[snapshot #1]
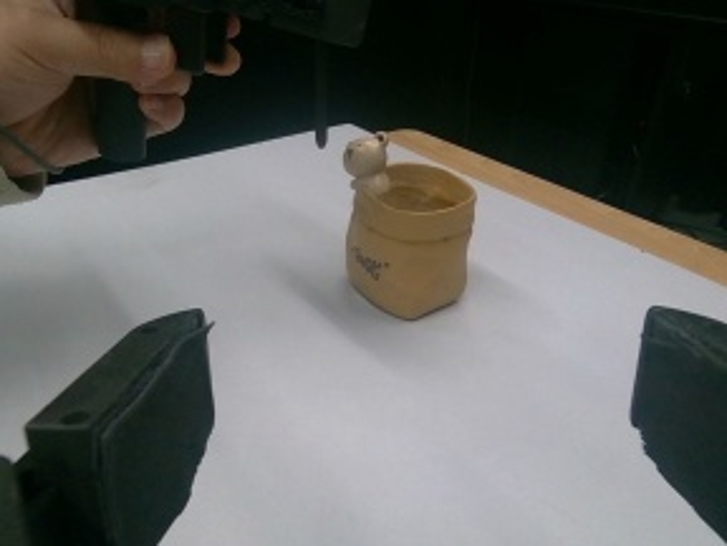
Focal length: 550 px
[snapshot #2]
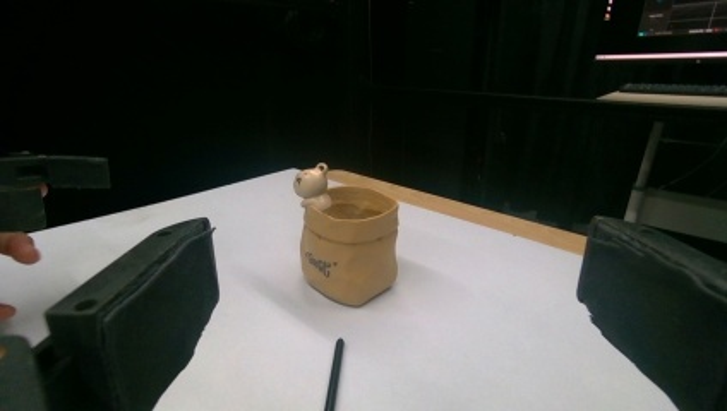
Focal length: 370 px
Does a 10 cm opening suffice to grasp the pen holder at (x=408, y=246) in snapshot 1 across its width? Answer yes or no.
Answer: Yes
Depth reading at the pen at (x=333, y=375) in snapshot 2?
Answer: The camera is separated from the pen at (x=333, y=375) in snapshot 2 by 22.9 cm.
